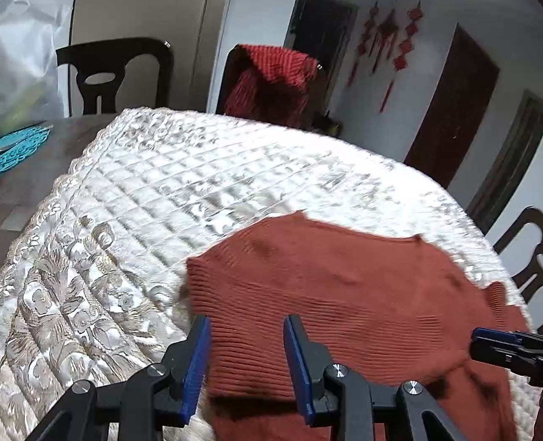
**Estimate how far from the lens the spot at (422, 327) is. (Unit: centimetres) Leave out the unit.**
20.6

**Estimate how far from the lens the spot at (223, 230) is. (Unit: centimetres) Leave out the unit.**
24.5

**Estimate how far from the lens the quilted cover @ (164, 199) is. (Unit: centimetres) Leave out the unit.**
25.9

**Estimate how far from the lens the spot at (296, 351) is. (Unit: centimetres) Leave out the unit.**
8.8

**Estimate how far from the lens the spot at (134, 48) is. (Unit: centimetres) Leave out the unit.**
49.2

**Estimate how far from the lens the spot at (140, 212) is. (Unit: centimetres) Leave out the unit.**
23.4

